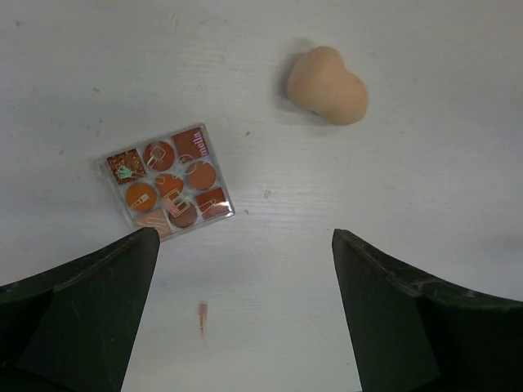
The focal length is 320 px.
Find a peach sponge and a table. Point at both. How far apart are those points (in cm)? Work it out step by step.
Peach sponge: pixel (327, 85), depth ≈ 18.5 cm
Table: pixel (425, 188), depth ≈ 26.5 cm
Offset across the image ≈ 11.5 cm
Depth offset = 26.5 - 18.5 = 8.0 cm
Straight-line distance = sqrt(offset across the image^2 + depth offset^2) = sqrt(11.5^2 + 8.0^2) = 14.0 cm
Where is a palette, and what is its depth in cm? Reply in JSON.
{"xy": [165, 181], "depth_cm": 20.7}
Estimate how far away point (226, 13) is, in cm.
19.2
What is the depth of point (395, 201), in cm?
26.2
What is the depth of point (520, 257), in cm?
31.9
